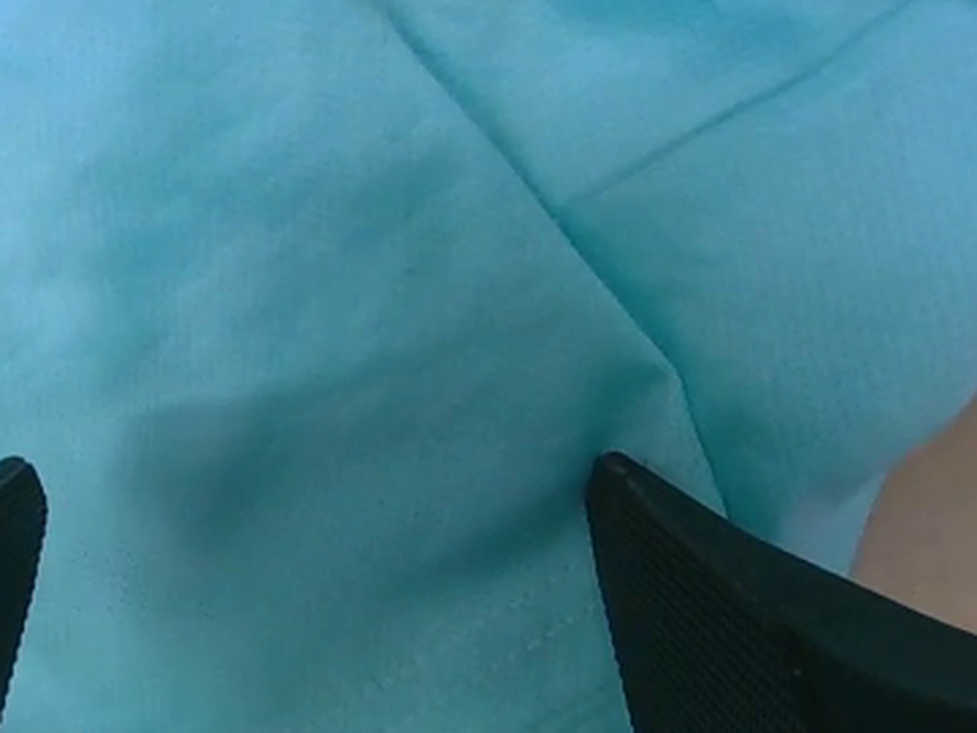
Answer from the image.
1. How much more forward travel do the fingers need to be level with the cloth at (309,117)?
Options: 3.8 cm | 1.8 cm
3.8 cm
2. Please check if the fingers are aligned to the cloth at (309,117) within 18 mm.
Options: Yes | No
No
